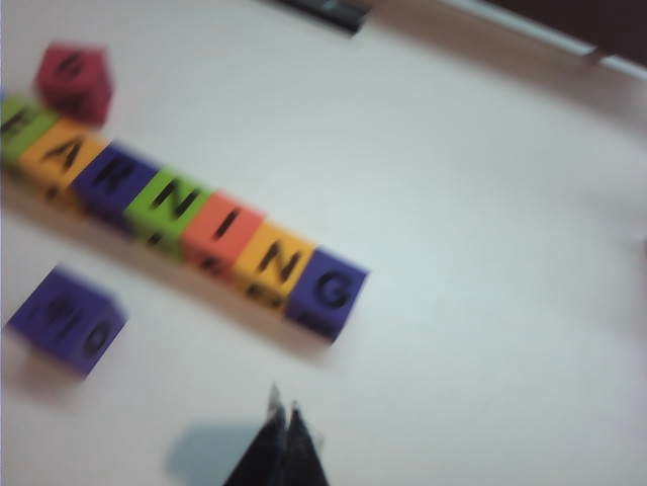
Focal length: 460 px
L/R offset to the red block @ (x=73, y=78) from the tips (inches)? A rough figure will do. Just the number. Use signs: + is left. Answer: +9
What is the remaining forward travel for the fingers to reach the red block @ (x=73, y=78) (inches)? A rough figure will do. Just the number. Answer: 15
In a straight line, how far is the purple block @ (x=327, y=289) from the fingertips (inches)? A rough figure will do. Just the number. Answer: 11
